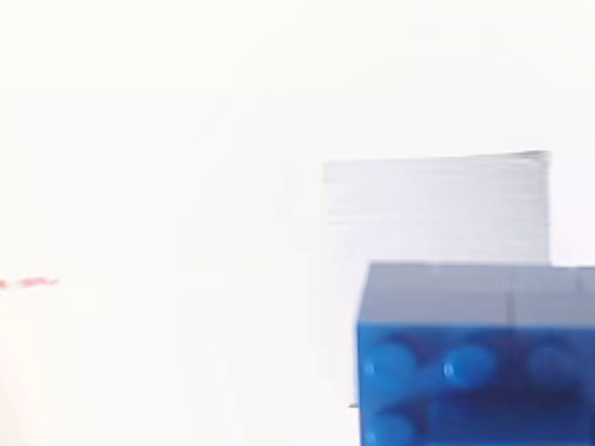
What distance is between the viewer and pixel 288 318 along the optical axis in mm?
257

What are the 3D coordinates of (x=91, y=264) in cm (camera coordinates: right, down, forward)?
(-5.4, 1.0, 27.9)

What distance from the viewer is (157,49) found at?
25.0 cm

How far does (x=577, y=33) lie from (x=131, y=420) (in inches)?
6.26

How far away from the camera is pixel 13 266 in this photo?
0.958ft

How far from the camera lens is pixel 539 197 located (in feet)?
0.724

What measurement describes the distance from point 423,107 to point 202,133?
55 mm

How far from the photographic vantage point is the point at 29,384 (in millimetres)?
304

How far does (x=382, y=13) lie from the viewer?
0.734ft

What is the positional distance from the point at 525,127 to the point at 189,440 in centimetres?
12.6

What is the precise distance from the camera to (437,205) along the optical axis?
0.231 m

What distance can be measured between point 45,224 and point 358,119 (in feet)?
0.317

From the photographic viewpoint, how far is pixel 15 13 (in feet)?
0.871

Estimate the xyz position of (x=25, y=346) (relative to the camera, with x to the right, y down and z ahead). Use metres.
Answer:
(-0.079, 0.034, 0.300)

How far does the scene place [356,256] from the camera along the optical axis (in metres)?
0.244

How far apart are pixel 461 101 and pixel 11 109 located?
4.82 inches

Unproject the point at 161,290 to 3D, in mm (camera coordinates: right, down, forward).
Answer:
(-34, 17, 271)
